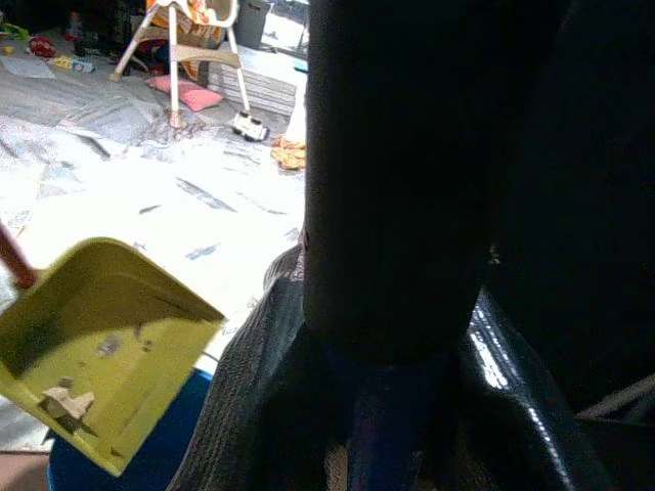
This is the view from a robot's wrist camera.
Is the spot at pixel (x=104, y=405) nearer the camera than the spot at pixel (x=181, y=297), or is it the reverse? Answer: The spot at pixel (x=104, y=405)
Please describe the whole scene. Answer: A yellow-green dustpan with some debris in it is at the lower left, next to something blue, while a large dark shape covers much of the right side. Behind them is a brightly lit floor with a pale covering. At the top left there is a chair with white legs, a pink cushion and some scattered toys or small items.
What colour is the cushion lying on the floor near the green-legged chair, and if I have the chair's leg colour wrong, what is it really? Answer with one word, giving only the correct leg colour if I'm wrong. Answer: White
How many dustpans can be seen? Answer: There is one dustpan.
